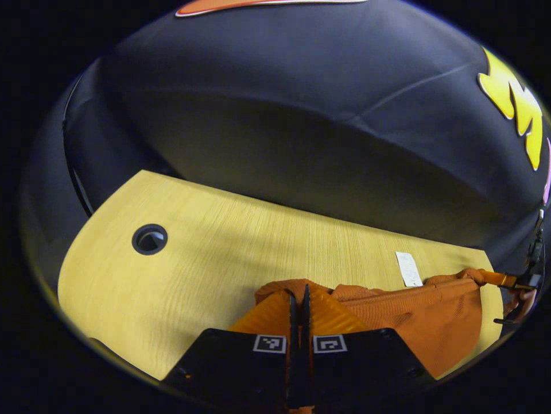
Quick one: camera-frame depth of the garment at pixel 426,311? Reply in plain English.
The garment at pixel 426,311 has a depth from the camera of 15.2 cm.
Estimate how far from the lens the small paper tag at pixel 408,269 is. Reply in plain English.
The distance from the camera to the small paper tag at pixel 408,269 comes out to 22.8 cm.
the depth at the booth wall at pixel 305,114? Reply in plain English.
The distance from the camera to the booth wall at pixel 305,114 is 16.0 cm.
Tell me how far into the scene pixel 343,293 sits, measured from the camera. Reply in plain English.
Pixel 343,293 appears at a camera distance of 17.7 cm.
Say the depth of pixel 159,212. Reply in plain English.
From the lens, pixel 159,212 is about 23.3 cm away.
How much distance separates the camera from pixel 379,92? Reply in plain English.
Judging by eye, pixel 379,92 is 12.3 cm from the camera.
